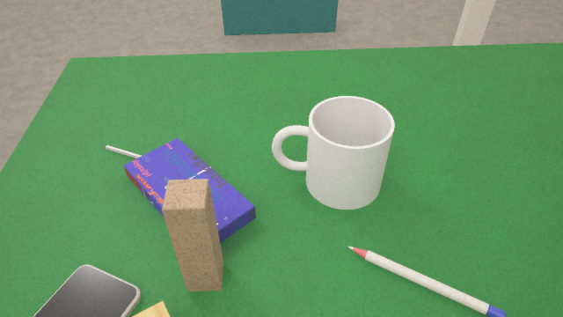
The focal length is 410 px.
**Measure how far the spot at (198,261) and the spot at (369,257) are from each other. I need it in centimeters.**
around 15.4 cm

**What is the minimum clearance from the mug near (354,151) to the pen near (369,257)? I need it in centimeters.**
around 4.8 cm

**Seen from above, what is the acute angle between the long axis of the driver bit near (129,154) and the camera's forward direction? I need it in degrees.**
around 68 deg

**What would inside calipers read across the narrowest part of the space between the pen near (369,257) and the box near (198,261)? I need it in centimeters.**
around 11.7 cm

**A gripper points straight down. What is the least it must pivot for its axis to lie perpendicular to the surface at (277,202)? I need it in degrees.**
around 0 deg

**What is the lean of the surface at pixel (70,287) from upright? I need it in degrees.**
around 90 deg

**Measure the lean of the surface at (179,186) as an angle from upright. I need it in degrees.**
around 90 deg

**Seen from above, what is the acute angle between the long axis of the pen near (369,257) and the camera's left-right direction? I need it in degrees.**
around 30 deg

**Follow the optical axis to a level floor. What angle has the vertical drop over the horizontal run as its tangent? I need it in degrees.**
around 43 deg

